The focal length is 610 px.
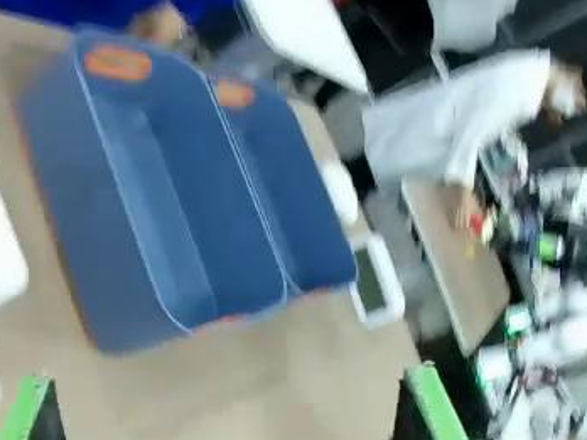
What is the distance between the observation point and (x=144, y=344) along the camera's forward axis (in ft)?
1.545

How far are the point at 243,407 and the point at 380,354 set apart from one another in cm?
40.8

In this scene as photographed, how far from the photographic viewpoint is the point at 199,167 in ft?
2.145

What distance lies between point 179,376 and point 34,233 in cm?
19.7

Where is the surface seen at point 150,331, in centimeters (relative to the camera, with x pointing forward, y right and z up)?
(45.5, -10.8, -8.6)

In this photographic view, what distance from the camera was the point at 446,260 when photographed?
6.852 feet

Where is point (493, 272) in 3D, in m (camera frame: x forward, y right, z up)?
(2.676, 0.910, -0.234)

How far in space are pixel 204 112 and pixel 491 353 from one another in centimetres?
168.2

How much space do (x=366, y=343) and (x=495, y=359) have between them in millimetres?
1204

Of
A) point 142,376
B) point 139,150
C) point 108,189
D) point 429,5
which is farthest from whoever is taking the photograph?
point 429,5

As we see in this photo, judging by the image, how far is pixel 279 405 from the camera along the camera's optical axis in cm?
68.8

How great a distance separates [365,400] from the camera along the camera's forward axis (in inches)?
34.72

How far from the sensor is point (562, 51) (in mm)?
4236

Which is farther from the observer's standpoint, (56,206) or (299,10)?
(299,10)

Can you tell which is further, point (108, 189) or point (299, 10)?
point (299, 10)

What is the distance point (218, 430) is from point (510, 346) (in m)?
1.689

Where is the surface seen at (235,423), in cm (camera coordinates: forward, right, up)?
(61.0, -5.8, -21.2)

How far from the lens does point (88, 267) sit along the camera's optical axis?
0.475 meters

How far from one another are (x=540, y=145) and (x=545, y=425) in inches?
104.45

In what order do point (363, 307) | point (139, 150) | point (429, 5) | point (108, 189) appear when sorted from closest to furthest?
1. point (108, 189)
2. point (139, 150)
3. point (363, 307)
4. point (429, 5)

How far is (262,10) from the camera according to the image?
1.267 meters

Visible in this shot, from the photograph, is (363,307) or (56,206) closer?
(56,206)

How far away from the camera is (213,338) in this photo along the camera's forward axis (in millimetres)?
635
